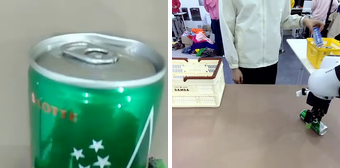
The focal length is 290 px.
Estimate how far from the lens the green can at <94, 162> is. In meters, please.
0.104 metres.
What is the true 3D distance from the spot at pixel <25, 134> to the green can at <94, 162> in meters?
0.066 metres.
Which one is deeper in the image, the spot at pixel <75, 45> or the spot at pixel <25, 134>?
The spot at pixel <25, 134>.
